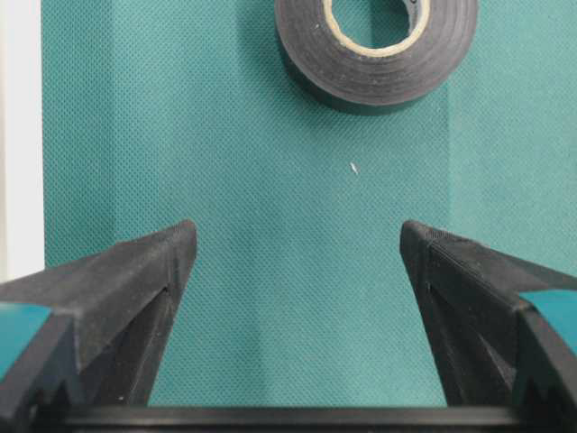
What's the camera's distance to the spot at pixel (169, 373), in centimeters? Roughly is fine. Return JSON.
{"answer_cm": 20}

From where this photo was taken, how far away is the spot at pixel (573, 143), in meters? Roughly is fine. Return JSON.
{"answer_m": 0.22}

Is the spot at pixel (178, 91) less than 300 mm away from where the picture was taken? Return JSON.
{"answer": true}

